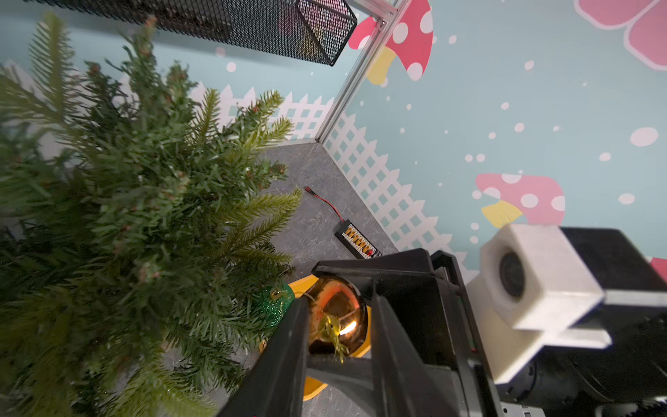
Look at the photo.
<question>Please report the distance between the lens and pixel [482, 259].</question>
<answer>11.7cm</answer>
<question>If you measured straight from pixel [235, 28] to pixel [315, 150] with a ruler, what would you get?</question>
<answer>57.1cm</answer>
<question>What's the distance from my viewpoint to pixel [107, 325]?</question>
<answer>12.7cm</answer>
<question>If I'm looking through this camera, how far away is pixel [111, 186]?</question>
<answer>12.5cm</answer>
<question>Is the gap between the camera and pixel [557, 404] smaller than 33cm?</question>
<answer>Yes</answer>
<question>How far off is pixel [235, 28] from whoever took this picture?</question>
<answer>28.1cm</answer>
